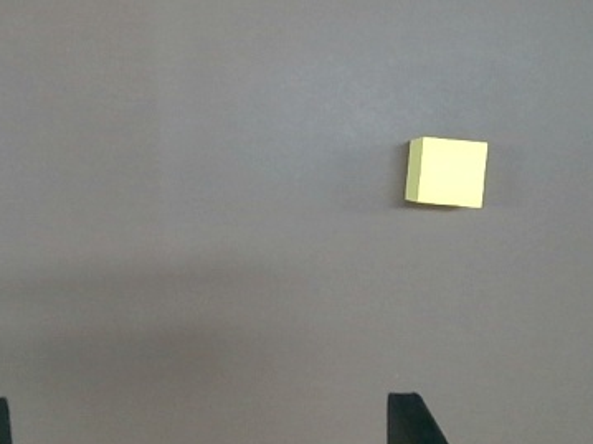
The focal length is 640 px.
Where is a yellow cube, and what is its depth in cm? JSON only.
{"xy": [445, 172], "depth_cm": 60.1}
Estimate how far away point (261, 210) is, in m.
0.669
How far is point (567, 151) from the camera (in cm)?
65.0
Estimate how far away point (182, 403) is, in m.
0.675
